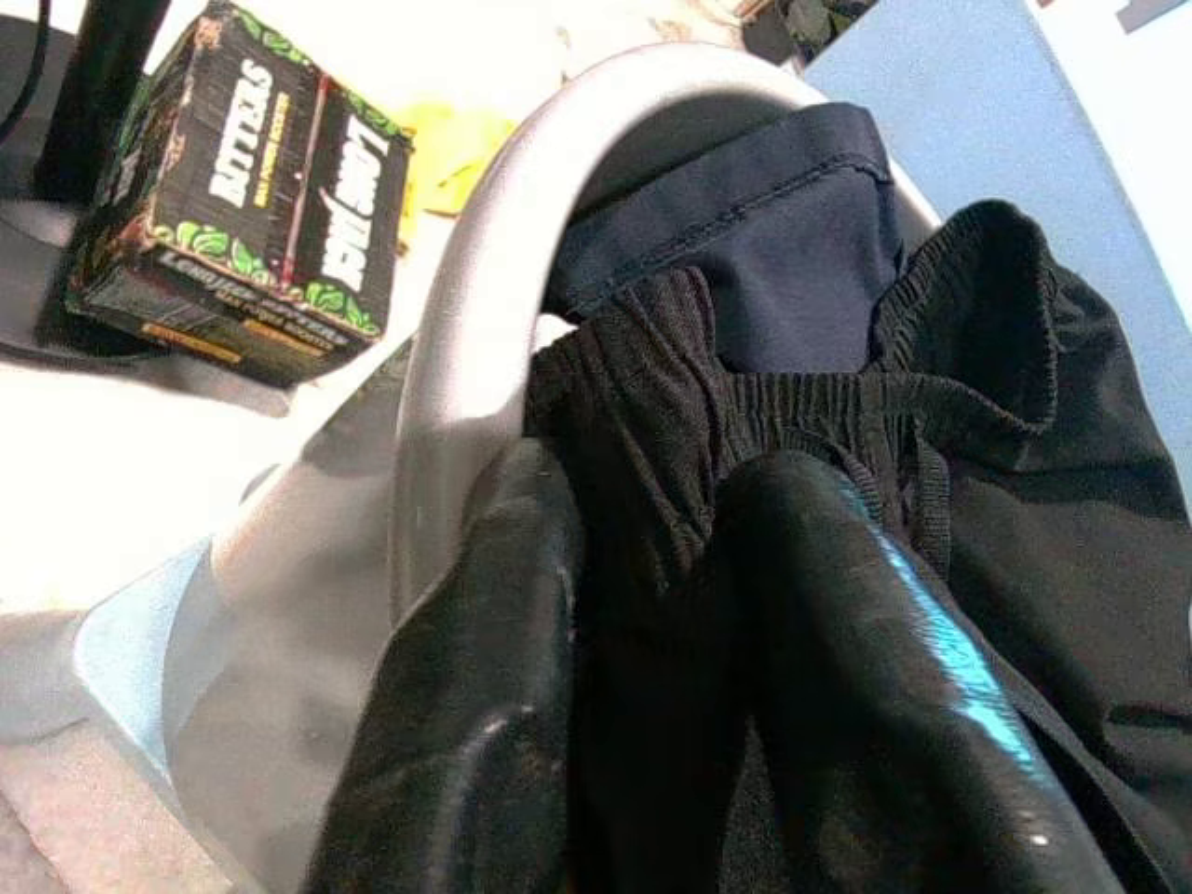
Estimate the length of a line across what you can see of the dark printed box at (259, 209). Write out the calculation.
Actual size: about 27.7 cm
Opposite edges: (203, 356), (315, 66)
Size in the image = sqrt((315 - 203)^2 + (356 - 66)^2) = 311 px
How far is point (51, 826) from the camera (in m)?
0.543
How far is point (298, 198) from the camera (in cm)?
62.3
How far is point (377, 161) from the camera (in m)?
0.706
